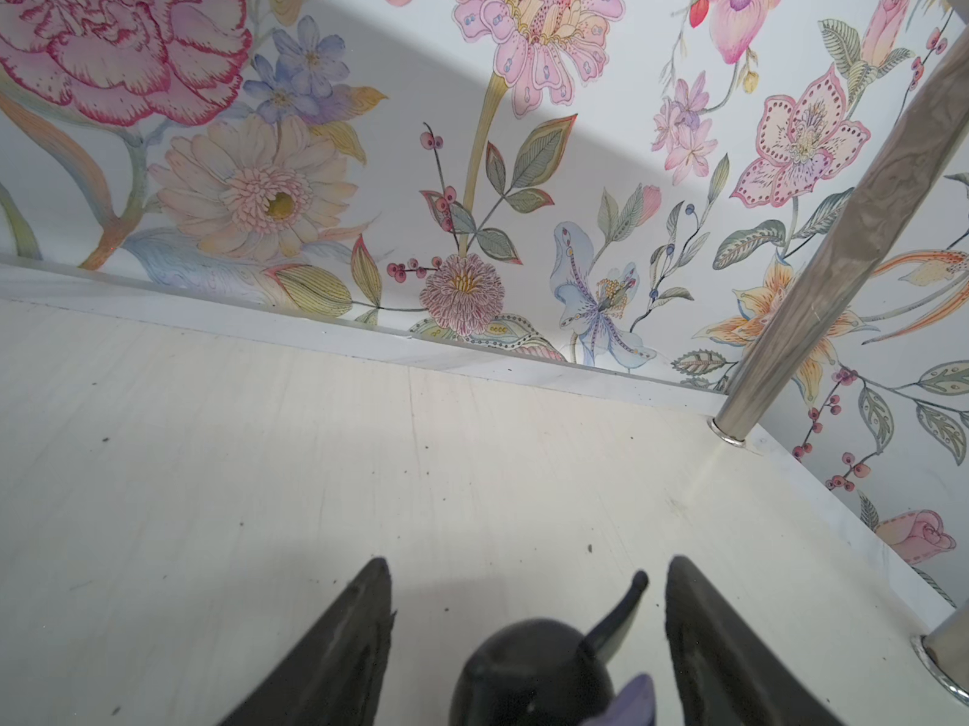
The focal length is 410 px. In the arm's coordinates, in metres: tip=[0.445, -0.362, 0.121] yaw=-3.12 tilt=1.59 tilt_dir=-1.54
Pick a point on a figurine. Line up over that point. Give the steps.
Figurine: at (523, 672)
Spot straight below the gripper: (461, 698)
Gap right in the picture: about -0.001 m
Gap up in the picture: about -0.017 m, ignoring height (the point only appears above the landing spot because of the viewpoint)
Picture right, in the arm's axes = (cos(yaw), sin(yaw)) = (cos(-3.12), sin(-3.12)) = (-1.000, -0.022)
Picture up, in the arm's axes = (-sin(yaw), cos(yaw)) = (0.022, -1.000)
Move = gap right * picture right + gap up * picture up = -0.001 * (-1.000, -0.022) + (-0.017) * (0.022, -1.000) = (0.001, 0.017) m
Target = tip + move = (0.445, -0.362) + (0.001, 0.017) = (0.446, -0.345) m
Distance to move = sqrt(0.001^2 + 0.017^2) = 0.017 m
Already lined up (within 0.02 m)? 0.017 < 0.02, so yes
